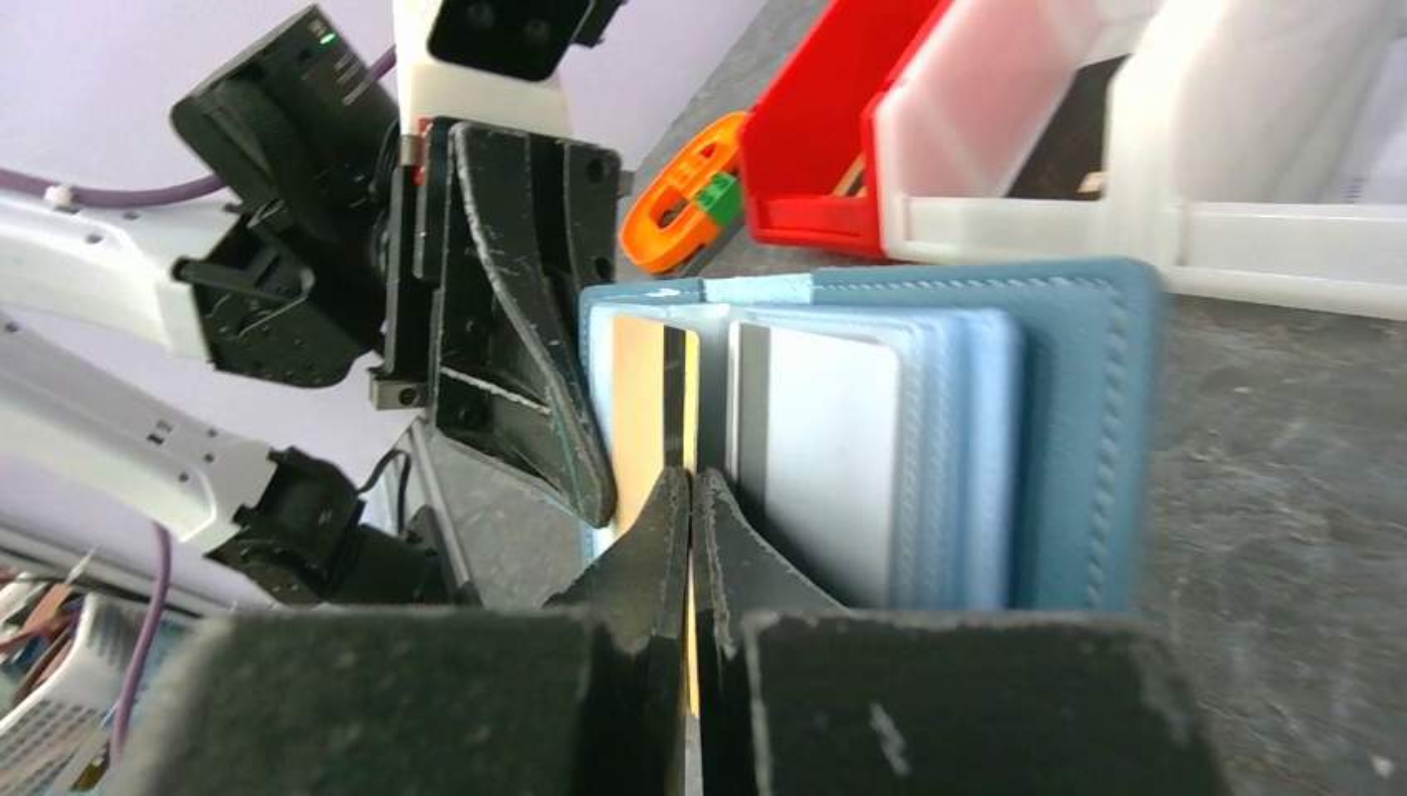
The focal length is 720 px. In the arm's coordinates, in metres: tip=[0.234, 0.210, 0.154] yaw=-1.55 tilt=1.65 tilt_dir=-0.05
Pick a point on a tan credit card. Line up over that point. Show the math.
Tan credit card: pixel (652, 347)
Going straight down, the gripper lands at: (994, 701)
Gap right in the image ≈ 0.001 m
Gap up in the image ≈ 0.028 m
Image right, in the arm's axes = (cos(yaw), sin(yaw)) = (cos(-1.55), sin(-1.55)) = (0.021, -1.000)
Image up, in the arm's axes = (-sin(yaw), cos(yaw)) = (1.000, 0.021)
Move = gap right × image right + gap up × image up = 0.001 × (0.021, -1.000) + 0.028 × (1.000, 0.021) = (0.028, 0.000) m
Target = tip + move = (0.234, 0.210) + (0.028, 0.000) = (0.262, 0.210) m
Length of the move = √(0.028² + 0.000²) = 0.028 m
Already lined up (within 0.02 m)? 0.028 ≥ 0.02, so no
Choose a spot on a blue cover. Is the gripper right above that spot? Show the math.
Blue cover: pixel (1087, 305)
Going straight down, the gripper lands at: (994, 701)
Gap right in the image ≈ 0.078 m
Gap up in the image ≈ -0.028 m (measured in the arm's xy plane; from this camera angle, the point appears above the landing spot)
Image right, in the arm's axes = (cos(yaw), sin(yaw)) = (cos(-1.55), sin(-1.55)) = (0.021, -1.000)
Image up, in the arm's axes = (-sin(yaw), cos(yaw)) = (1.000, 0.021)
Move = gap right × image right + gap up × image up = 0.078 × (0.021, -1.000) + (-0.028) × (1.000, 0.021) = (-0.026, -0.079) m
Target = tip + move = (0.234, 0.210) + (-0.026, -0.079) = (0.208, 0.131) m
Length of the move = √((-0.026)² + (-0.079)²) = 0.083 m
Lined up (within 0.02 m)? 0.083 ≥ 0.02, so no
